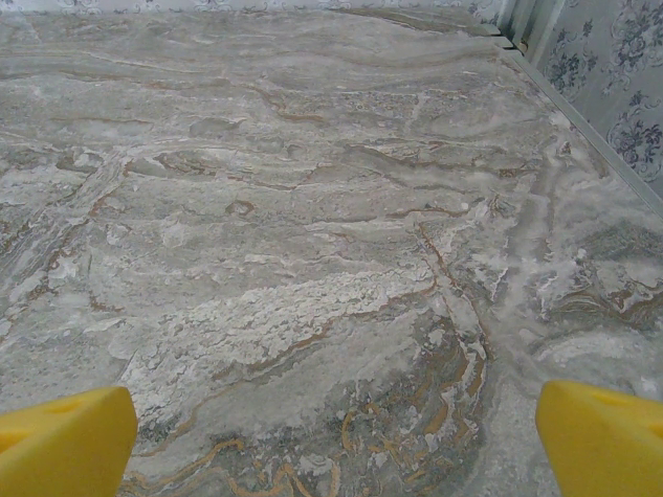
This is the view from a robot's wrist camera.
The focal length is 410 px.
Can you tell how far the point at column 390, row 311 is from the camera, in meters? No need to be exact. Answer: 0.18 m
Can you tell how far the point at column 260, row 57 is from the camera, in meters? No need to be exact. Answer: 0.33 m
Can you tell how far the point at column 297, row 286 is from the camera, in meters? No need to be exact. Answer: 0.19 m
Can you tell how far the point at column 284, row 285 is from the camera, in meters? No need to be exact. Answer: 0.19 m
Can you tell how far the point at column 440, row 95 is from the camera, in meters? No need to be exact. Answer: 0.30 m
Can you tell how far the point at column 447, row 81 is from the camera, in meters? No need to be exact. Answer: 0.32 m
